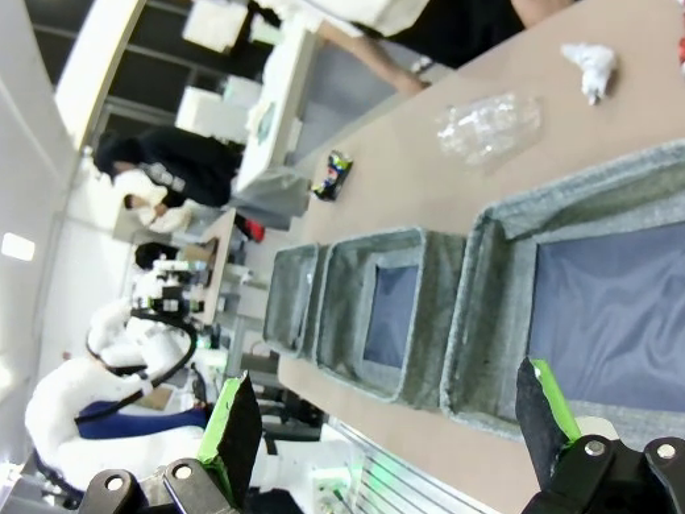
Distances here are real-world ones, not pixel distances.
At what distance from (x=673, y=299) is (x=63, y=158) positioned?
502.1 cm

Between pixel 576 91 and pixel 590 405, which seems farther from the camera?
pixel 576 91

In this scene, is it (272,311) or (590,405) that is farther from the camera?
(272,311)

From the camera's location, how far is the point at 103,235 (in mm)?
4342

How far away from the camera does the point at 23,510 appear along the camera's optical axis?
9.293 feet

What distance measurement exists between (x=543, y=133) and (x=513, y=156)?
5.3 centimetres

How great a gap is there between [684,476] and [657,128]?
40.5 centimetres

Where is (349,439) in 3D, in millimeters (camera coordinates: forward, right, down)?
(1065, 13, 422)

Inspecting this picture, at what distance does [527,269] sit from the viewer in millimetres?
484

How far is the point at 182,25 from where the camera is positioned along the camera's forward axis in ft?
13.520

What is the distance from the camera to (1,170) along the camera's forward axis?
291.1 cm

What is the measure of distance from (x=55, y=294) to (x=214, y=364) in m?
2.812

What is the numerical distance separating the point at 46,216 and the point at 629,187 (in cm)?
482.1

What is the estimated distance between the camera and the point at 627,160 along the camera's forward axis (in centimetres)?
31.3

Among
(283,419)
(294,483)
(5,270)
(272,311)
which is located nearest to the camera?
(294,483)

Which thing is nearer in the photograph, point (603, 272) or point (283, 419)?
point (603, 272)

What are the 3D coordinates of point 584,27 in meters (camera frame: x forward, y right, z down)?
(0.474, 0.282, -0.273)

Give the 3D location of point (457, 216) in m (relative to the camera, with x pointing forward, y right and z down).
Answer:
(0.646, 0.157, -0.055)

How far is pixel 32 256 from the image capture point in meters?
3.816

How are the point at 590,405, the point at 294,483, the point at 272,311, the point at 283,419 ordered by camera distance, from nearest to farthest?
the point at 590,405 < the point at 294,483 < the point at 272,311 < the point at 283,419

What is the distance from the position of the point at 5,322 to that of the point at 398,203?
3.886 m

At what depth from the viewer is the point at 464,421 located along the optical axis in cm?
42.9

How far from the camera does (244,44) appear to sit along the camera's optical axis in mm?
4356
